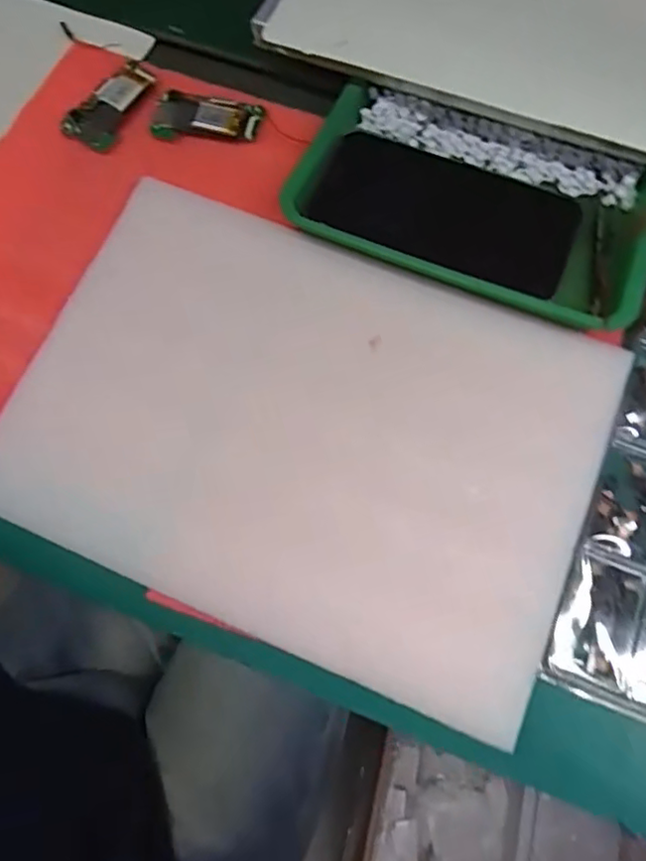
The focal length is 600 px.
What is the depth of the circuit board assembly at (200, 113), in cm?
41.4
